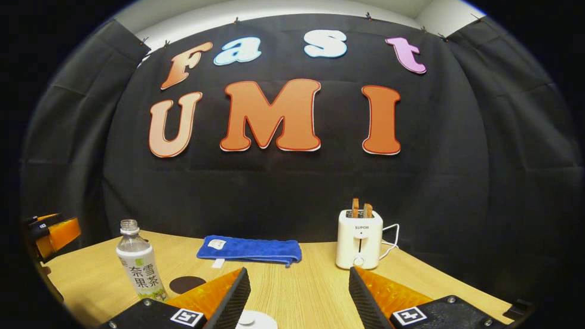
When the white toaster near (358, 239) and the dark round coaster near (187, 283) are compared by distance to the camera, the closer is the dark round coaster.
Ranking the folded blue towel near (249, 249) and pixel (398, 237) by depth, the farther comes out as pixel (398, 237).
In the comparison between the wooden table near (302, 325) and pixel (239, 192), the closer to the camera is the wooden table near (302, 325).
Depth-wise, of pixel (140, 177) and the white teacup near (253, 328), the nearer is the white teacup near (253, 328).
